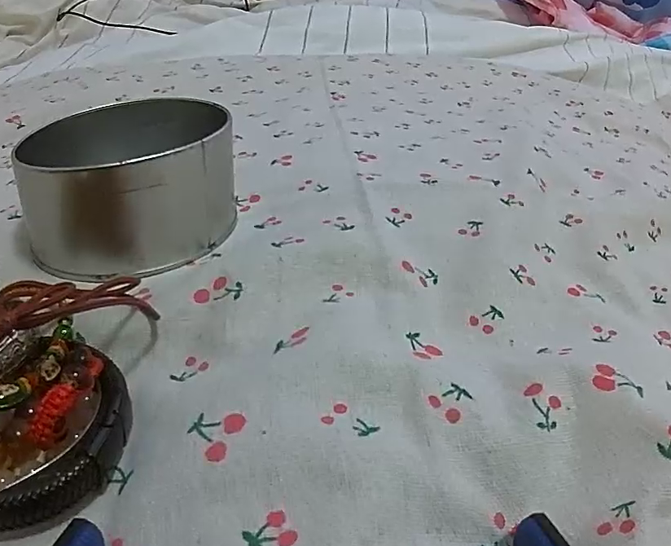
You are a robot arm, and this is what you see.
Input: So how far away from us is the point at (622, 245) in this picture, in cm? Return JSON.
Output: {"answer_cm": 22.9}
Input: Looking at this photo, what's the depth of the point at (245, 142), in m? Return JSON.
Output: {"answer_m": 0.311}
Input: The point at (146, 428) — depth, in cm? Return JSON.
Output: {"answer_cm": 12.5}
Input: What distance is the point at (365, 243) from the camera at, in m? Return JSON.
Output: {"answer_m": 0.205}
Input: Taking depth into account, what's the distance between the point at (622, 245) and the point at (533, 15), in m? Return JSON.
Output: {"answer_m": 0.844}
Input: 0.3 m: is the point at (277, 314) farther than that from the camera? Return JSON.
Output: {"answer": false}
